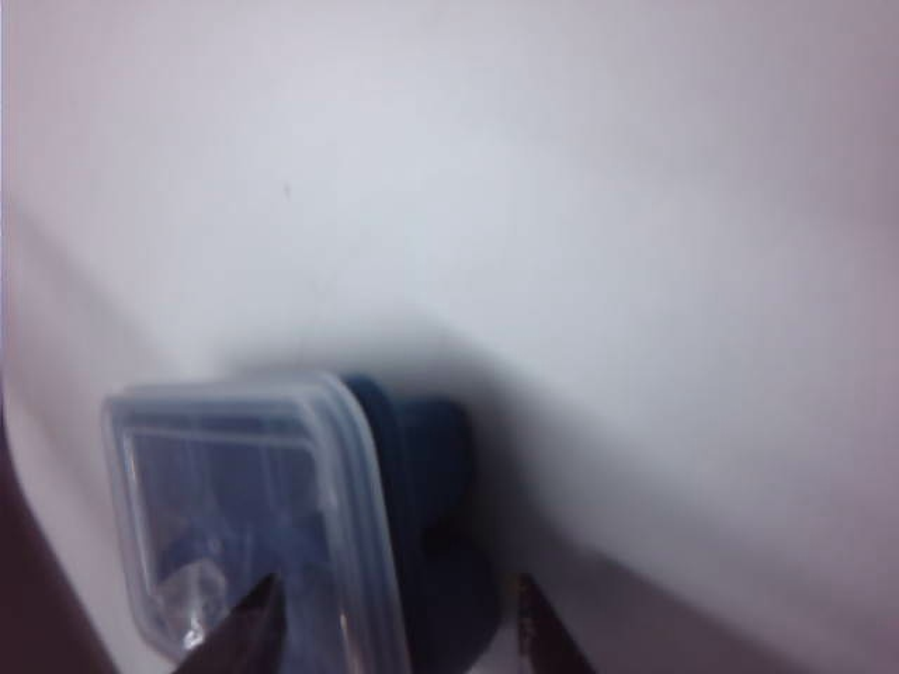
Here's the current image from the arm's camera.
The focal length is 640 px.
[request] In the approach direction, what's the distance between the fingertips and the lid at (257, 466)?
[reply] About 2.1 centimetres, forward only.
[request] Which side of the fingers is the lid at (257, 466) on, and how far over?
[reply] About 2.7 centimetres to the left, I think.
